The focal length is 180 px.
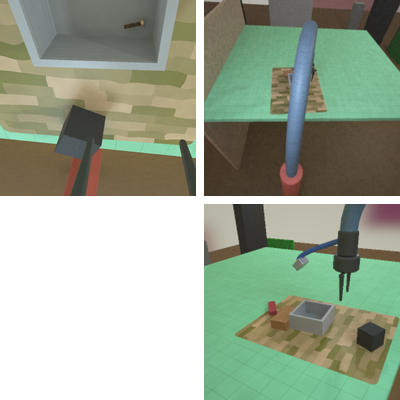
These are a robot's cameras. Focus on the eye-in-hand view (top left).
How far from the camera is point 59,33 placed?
0.18 metres

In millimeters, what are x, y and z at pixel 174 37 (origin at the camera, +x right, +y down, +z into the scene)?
(74, -59, 170)

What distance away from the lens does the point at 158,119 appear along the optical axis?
25.8cm

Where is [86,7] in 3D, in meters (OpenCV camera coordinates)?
(-0.009, -0.079, 0.163)

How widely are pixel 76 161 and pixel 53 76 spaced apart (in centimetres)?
39.2

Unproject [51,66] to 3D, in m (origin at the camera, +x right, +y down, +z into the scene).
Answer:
(-0.037, -0.026, 0.157)

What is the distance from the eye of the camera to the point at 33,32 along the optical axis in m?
0.14

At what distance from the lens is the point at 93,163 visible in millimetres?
552

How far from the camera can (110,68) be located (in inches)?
5.89

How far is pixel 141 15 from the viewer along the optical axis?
0.16 metres

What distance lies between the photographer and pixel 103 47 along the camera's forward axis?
0.16 metres

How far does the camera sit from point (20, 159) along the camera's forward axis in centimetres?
233.1

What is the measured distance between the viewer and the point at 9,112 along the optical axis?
0.29m
